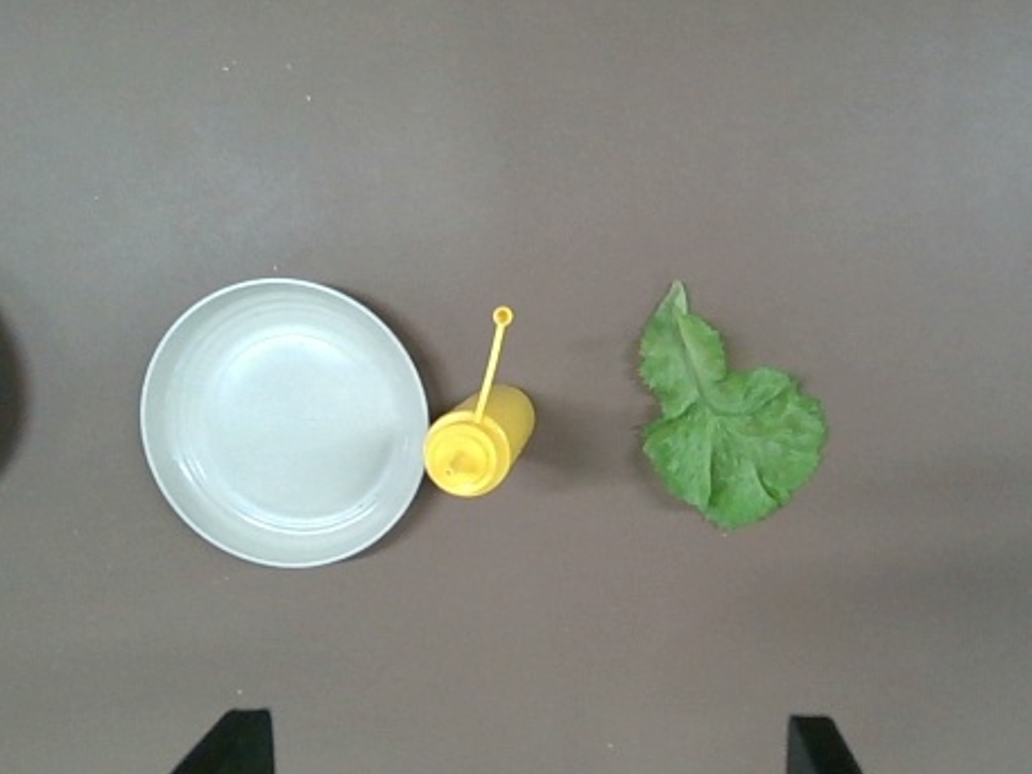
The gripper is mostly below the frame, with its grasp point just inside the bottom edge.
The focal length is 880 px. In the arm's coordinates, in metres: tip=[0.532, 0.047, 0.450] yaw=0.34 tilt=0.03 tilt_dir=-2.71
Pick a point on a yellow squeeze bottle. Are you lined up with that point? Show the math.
Yellow squeeze bottle: at (471, 446)
Going straight down, the gripper lands at: (596, 425)
Error right in the image ~ -0.061 m
Error up in the image ~ 0.010 m, ignoring height (the point only appears below the landing spot because of the viewpoint)
Image right, in the arm's axes = (cos(yaw), sin(yaw)) = (cos(0.34), sin(0.34)) = (0.943, 0.333)
Image up, in the arm's axes = (-sin(yaw), cos(yaw)) = (-0.333, 0.943)
Move = error right * image right + error up * image up = -0.061 * (0.943, 0.333) + 0.010 * (-0.333, 0.943) = (-0.061, -0.011) m
New position = tip + move = (0.532, 0.047) + (-0.061, -0.011) = (0.471, 0.036) m
Distance to move = sqrt((-0.061)**2 + (-0.011)**2) = 0.062 m
Lined up (within 0.02 m)? 0.062 >= 0.02, so no
